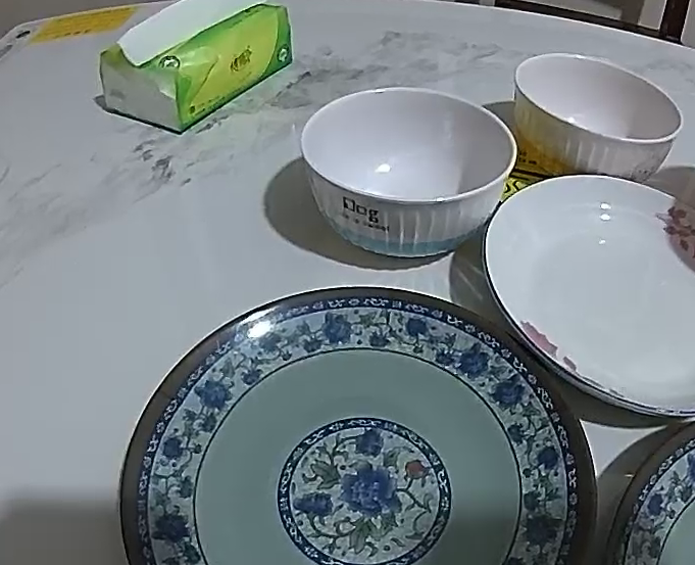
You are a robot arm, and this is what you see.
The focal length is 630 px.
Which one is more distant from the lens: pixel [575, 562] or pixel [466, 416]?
My answer is pixel [466, 416].
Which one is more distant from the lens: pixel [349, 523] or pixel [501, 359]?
My answer is pixel [501, 359].
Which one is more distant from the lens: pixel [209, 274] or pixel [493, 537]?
My answer is pixel [209, 274].
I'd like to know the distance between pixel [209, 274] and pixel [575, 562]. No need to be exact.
Estimated: 0.25 m.
